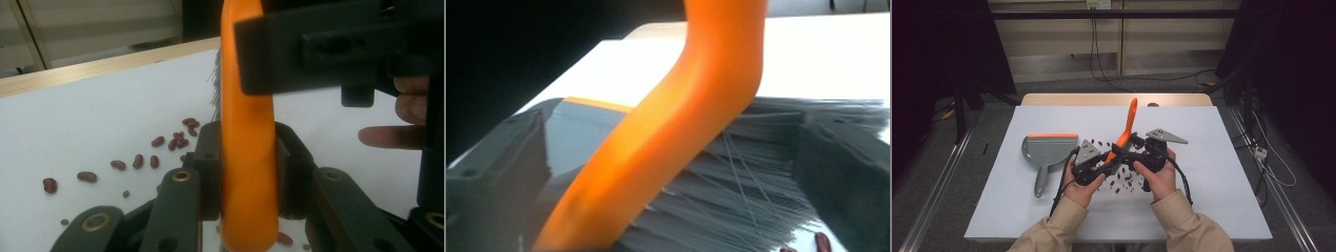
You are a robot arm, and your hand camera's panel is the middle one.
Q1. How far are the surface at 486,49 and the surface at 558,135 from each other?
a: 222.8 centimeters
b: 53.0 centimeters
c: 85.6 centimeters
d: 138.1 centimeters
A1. c

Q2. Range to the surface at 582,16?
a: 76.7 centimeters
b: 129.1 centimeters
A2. b

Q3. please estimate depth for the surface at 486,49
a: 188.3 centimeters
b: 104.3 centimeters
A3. b

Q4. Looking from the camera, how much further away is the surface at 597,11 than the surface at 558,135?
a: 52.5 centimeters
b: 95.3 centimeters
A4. b

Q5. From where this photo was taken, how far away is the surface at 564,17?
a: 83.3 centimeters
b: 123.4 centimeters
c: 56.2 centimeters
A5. b

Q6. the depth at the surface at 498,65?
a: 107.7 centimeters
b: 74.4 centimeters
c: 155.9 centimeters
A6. a

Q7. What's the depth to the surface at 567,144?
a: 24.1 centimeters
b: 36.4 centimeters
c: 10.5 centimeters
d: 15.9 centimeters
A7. b

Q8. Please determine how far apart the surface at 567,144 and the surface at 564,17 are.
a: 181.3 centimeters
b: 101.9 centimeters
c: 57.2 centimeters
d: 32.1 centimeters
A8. b

